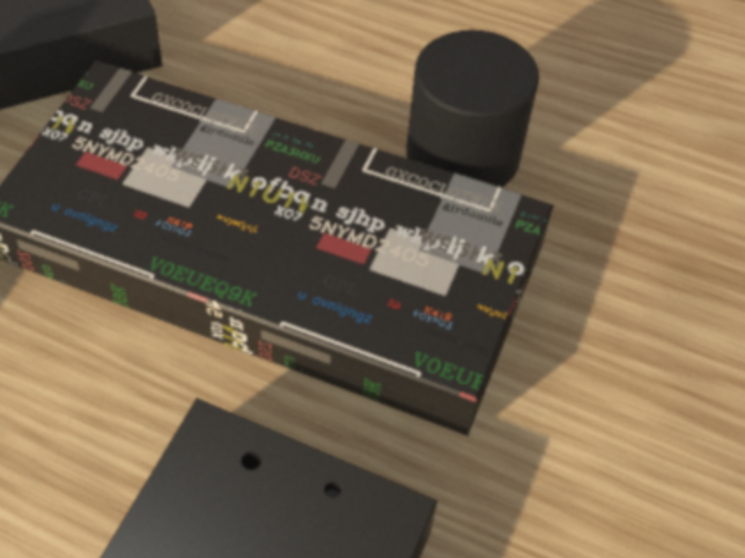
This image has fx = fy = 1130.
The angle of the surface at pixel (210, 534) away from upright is 90 deg.
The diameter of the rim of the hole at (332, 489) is 0.5 centimetres.
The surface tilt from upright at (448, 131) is 0 deg.
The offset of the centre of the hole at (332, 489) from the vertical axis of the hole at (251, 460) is 2.3 centimetres.
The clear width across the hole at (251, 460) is 0.5 centimetres.
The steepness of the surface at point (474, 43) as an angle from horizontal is 0 deg.
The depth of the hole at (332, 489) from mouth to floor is 0.5 centimetres.
